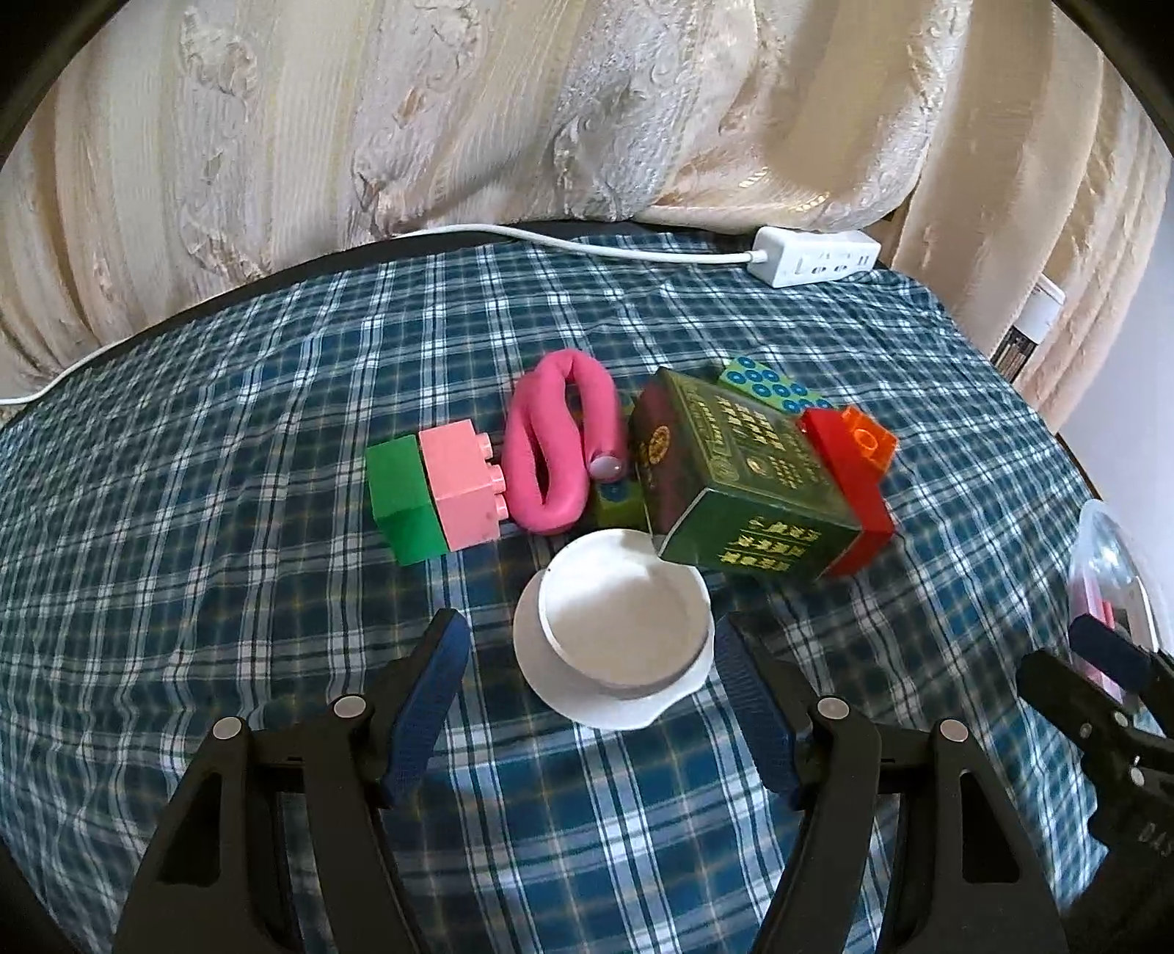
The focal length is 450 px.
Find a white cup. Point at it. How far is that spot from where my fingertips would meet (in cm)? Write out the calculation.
Where the fingertips would meet: at (588, 615), depth ≈ 13.1 cm
White cup: at (615, 637), depth ≈ 11.5 cm
Ahead = object depth - fingertip depth = 11.5 - 13.1 = -1.6 cm
Right of the fingertips ≈ 0.7 cm
Down from the fingertips ≈ 0.2 cm
Straight-line distance = √(ahead² + right² + down²) = √((-1.6)² + 0.7² + 0.2²) = 1.8 cm
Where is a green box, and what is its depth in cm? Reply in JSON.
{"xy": [742, 478], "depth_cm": 12.0}
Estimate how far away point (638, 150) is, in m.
0.25
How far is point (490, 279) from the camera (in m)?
0.28
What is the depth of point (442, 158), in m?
0.26
